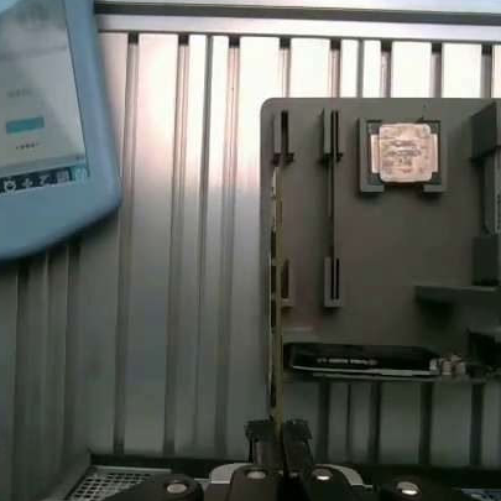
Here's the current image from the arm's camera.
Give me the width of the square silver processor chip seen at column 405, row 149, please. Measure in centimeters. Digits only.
4.8
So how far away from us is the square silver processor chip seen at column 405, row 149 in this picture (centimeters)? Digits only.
35.7
